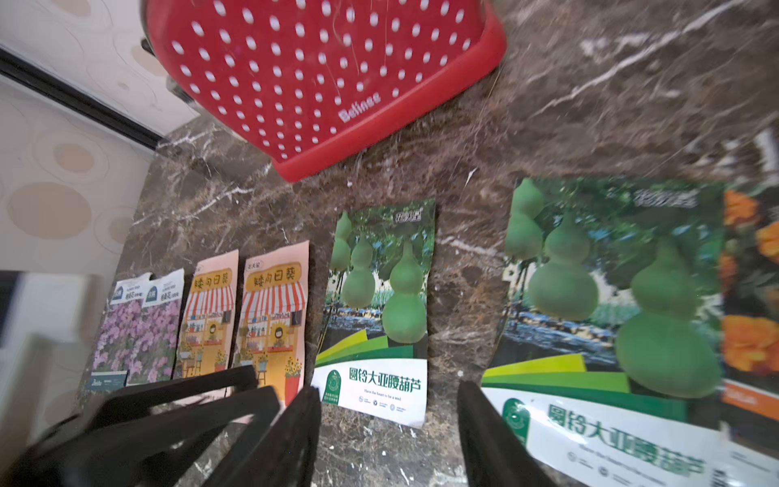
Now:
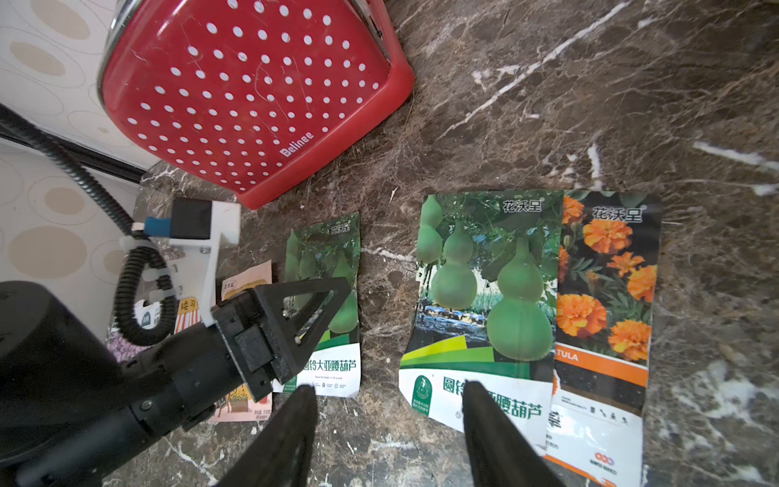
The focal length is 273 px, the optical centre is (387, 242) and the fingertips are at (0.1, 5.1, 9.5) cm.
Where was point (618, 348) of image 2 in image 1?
out of view
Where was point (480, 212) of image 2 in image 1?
[600, 203]
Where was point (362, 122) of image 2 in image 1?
[442, 89]
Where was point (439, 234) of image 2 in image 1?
[539, 226]
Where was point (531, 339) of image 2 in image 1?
[689, 370]
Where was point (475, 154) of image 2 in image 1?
[585, 135]
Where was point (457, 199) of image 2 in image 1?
[566, 185]
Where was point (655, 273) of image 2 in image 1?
out of view
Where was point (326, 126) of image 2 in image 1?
[398, 88]
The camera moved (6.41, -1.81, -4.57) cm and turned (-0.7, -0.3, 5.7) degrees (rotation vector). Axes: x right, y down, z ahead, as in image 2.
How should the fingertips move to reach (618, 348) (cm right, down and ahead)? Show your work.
In image 1: out of view, so can't triangulate
Depth by eye ≈ 17.3 cm
Right of the camera ≈ 14.7 cm
Down from the camera ≈ 6.3 cm
Offset = (right, down, depth) - fingertips = (14.7, 6.3, 17.3) - (0.1, 5.1, 9.5) = (14.6, 1.2, 7.8) cm
Is that point where the fingertips would close? no
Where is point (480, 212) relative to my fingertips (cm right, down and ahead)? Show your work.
In image 1: (600, 203)
Lens distortion: small
With the camera's turn undone = (600, 203) rotated by (0.7, 0.3, -5.7) degrees = (598, 178)
Shift in x = 598 - 480 = 118 px
Pixels from centre = 598 - 387 = 211 px
Depth = (focal length · move right - pixels from centre · move ahead) / shift = (273 · 6.41 - 211 · (-4.57)) / 118 = (1749.93 - (-964.27)) / 118 = 2714.2 / 118 = 23.0 cm
Right of the camera ≈ 7.8 cm
Down from the camera ≈ -2.3 cm
Offset = (right, down, depth) - fingertips = (7.8, -2.3, 23.0) - (0.1, 5.1, 9.5) = (7.7, -7.4, 13.5) cm
Is that point where the fingertips would close? no
